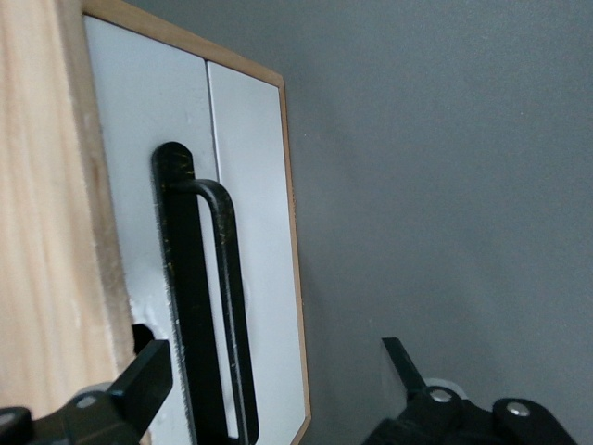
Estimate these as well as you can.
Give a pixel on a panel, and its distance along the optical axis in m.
255,232, 0.274 metres

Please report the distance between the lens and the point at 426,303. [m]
0.311

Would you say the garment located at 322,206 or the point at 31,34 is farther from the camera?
garment not found

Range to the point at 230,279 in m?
0.191

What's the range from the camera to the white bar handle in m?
not found

